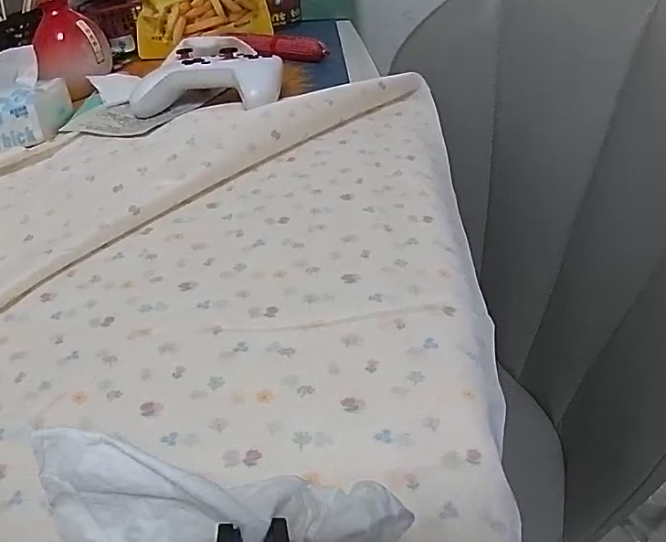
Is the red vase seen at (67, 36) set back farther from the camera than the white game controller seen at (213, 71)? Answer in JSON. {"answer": true}
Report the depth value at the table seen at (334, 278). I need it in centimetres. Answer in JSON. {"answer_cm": 30.5}
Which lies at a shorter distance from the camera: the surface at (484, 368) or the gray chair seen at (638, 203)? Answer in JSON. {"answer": "surface at (484, 368)"}
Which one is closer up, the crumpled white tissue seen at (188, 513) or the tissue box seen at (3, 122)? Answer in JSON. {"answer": "crumpled white tissue"}
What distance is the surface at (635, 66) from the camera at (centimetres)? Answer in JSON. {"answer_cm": 45.7}
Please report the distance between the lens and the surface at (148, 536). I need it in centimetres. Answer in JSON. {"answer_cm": 12.3}
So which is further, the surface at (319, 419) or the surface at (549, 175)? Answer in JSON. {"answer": "surface at (549, 175)"}
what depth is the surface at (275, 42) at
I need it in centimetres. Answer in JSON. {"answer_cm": 65.4}
